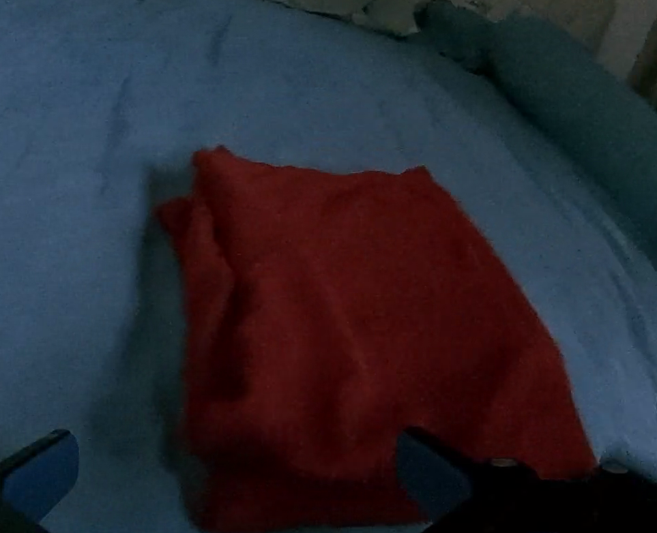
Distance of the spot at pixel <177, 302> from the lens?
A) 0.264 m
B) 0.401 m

A) 0.264 m

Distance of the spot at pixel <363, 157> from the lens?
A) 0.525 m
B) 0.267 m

A) 0.525 m

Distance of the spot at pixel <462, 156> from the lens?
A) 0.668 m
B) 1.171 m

A) 0.668 m

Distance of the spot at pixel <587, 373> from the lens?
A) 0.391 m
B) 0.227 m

A) 0.391 m

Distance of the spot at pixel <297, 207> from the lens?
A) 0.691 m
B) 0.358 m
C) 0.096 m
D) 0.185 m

B) 0.358 m

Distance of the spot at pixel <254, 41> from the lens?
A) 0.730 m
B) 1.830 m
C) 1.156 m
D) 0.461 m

A) 0.730 m

